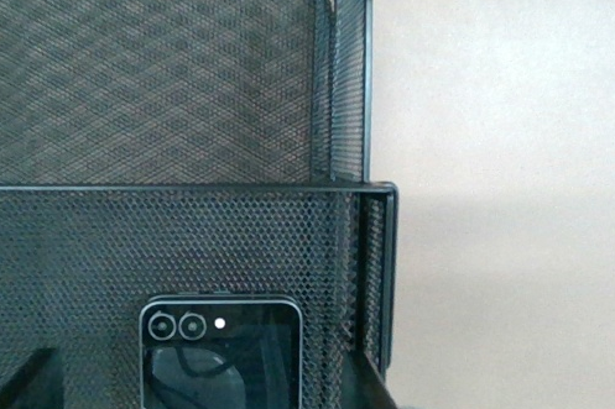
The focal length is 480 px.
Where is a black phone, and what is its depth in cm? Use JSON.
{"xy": [219, 352], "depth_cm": 21.1}
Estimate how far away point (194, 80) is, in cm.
33.4
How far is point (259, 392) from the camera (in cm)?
21.3
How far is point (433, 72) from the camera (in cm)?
34.3
